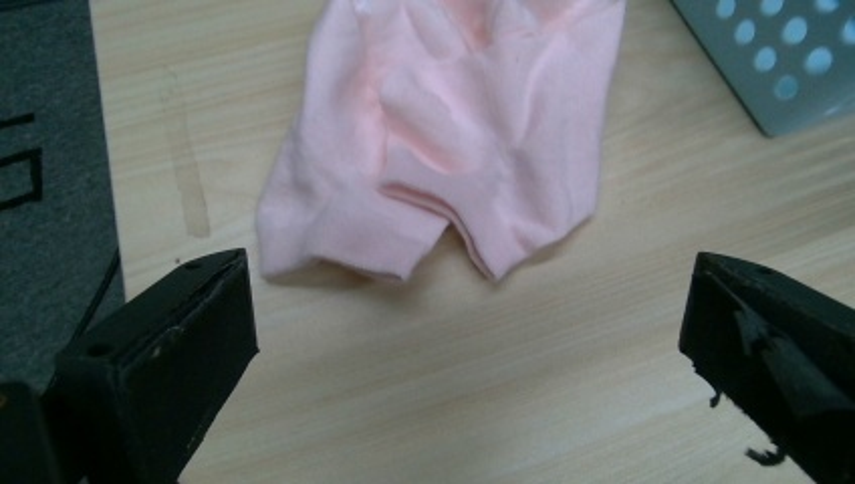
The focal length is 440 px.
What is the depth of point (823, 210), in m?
0.19
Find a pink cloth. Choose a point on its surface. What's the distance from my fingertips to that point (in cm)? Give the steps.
Where the fingertips would meet: at (464, 271), depth ≈ 11.4 cm
Pink cloth: at (446, 132), depth ≈ 18.5 cm
Ahead = object depth − fingertip depth = 18.5 − 11.4 = 7.1 cm
Right of the fingertips ≈ -0.2 cm
Down from the fingertips ≈ -5.4 cm
Total distance = √(ahead² + right² + down²) = √(7.1² + (-0.2)² + (-5.4)²) = 8.9 cm
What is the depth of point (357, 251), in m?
0.16
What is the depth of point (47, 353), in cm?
76.6
